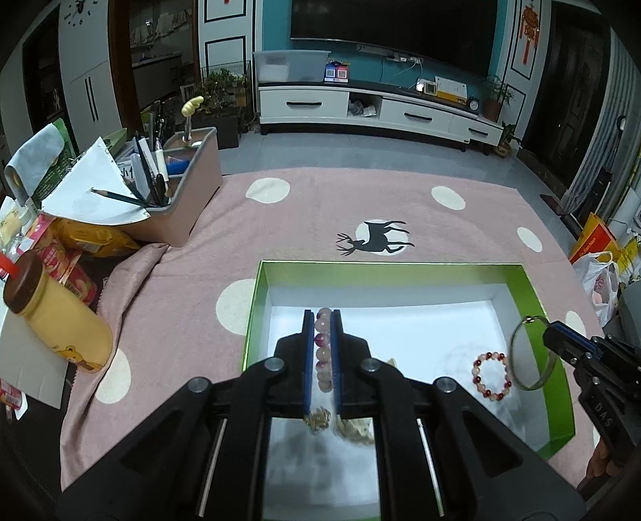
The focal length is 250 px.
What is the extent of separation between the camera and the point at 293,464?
0.470ft

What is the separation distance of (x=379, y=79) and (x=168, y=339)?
2.083 metres

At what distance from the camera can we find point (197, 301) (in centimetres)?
24.2

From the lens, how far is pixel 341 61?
1431mm

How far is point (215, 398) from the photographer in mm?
62

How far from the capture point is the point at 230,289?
0.840 feet

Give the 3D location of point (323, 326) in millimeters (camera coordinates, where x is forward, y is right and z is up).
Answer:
(126, 1, -38)

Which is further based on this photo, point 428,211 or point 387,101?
point 387,101

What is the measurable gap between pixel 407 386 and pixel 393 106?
1.822 metres

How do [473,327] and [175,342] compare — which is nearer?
[175,342]

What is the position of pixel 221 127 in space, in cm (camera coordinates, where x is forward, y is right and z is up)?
(133.4, -63.0, 80.9)

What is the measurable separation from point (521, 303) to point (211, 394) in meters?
0.290

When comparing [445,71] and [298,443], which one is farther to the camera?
[445,71]

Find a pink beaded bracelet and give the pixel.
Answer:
[322, 353]

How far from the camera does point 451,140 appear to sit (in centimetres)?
167.5

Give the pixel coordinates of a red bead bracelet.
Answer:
(491, 376)

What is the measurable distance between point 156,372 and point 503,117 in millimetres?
2859

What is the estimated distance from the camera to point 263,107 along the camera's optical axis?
1411 mm

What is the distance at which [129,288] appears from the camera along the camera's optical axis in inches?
8.74
